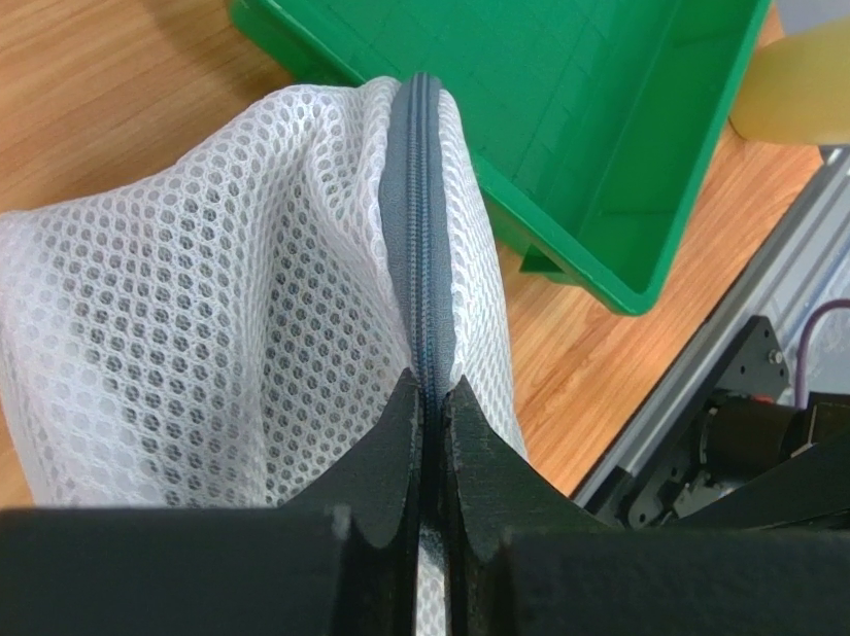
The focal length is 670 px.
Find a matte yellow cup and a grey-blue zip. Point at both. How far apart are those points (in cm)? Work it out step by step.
Matte yellow cup: pixel (835, 86), depth: about 40.6 cm
Grey-blue zip: pixel (413, 203), depth: about 14.2 cm
Gap in the image plane: about 27.1 cm
Depth gap = 40.6 - 14.2 = 26.4 cm
Straight-line distance = sqrt(gap in the image plane^2 + depth gap^2) = sqrt(27.1^2 + 26.4^2) = 37.8 cm
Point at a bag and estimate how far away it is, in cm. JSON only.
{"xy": [216, 301], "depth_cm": 15.3}
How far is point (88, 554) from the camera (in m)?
0.03
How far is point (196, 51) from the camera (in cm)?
26.1
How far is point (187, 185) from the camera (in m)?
0.15
